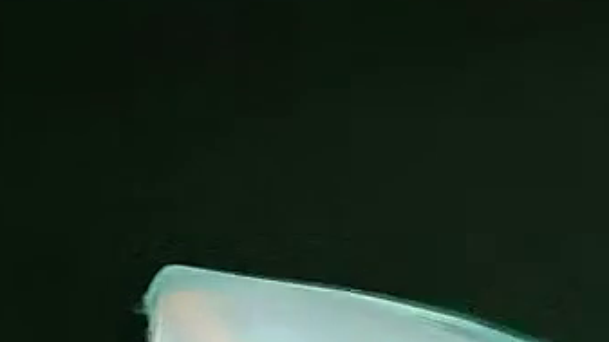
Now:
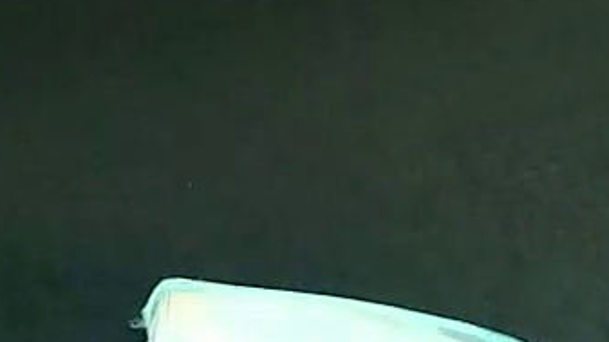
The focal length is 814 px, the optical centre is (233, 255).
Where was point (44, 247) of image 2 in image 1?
[129, 262]
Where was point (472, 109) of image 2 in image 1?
[569, 172]
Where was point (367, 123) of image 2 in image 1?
[462, 175]
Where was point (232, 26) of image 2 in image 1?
[335, 63]
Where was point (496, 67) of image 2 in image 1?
[595, 133]
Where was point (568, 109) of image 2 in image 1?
out of view
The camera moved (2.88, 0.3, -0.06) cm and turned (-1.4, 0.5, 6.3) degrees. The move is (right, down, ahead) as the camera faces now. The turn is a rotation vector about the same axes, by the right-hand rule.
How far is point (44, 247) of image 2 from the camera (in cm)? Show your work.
In image 1: (129, 262)
Lens distortion: small
Without the rotation = (129, 262) rotated by (1.4, -0.5, -6.3) degrees = (122, 254)
Parallax in x = 122 − 44 = 78 px
Pixels from centre = 122 − 233 = -111 px
Depth = (focal length × move right − pixels from centre × move ahead) / parallax = (814 × 2.88 − (-111) × (-0.06)) / 78 = (2344.32 − 6.66) / 78 = 2337.66 / 78 = 30.0 cm
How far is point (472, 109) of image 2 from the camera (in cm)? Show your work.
In image 1: (569, 172)
Lens distortion: small
Without the rotation = (569, 172) rotated by (1.4, -0.5, -6.3) degrees = (550, 116)
Parallax in x = 550 − 472 = 78 px
Pixels from centre = 550 − 233 = 317 px
Depth = (focal length × move right − pixels from centre × move ahead) / parallax = (814 × 2.88 − 317 × (-0.06)) / 78 = (2344.32 − (-19.02)) / 78 = 2363.34 / 78 = 30.3 cm
